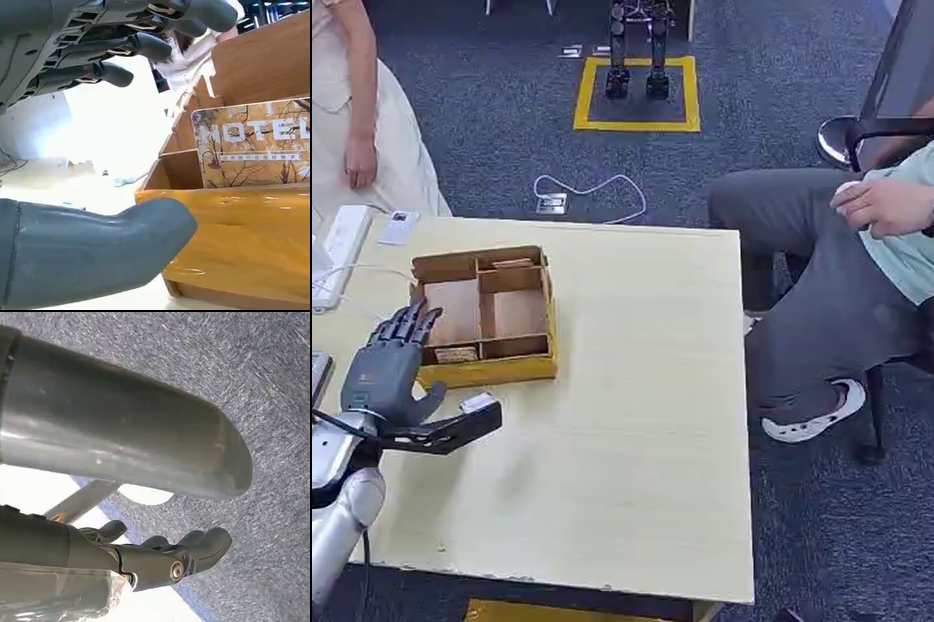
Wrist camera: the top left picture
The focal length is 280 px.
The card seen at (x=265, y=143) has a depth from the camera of 109 millimeters.
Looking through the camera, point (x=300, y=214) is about 104 millimeters away.
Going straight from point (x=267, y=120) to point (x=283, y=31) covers 175 millimeters.
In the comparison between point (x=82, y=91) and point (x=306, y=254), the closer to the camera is point (x=306, y=254).
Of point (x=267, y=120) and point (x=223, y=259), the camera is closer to point (x=267, y=120).
